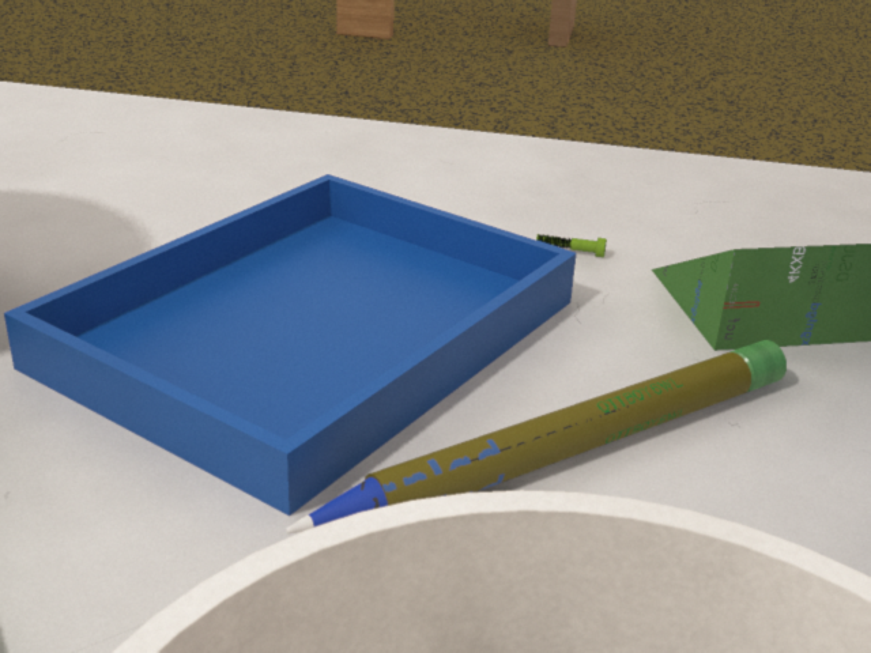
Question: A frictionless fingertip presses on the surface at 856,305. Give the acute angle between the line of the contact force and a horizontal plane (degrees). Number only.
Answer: 0

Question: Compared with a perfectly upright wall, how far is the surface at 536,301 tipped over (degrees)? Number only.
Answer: 0

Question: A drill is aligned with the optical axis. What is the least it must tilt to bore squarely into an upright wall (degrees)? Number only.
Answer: 30

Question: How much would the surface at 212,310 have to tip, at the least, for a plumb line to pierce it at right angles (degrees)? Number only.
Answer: 0

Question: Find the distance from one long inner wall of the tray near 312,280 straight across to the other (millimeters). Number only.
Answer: 85

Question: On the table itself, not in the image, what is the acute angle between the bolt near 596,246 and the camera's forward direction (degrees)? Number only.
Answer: 79

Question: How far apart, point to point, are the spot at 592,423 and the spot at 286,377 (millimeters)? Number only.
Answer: 76

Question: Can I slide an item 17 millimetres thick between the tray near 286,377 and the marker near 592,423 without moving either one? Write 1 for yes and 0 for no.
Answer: 0

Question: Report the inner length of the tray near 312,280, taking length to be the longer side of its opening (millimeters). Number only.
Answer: 115

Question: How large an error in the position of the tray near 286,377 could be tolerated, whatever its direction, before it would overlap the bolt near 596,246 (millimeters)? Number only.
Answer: 24

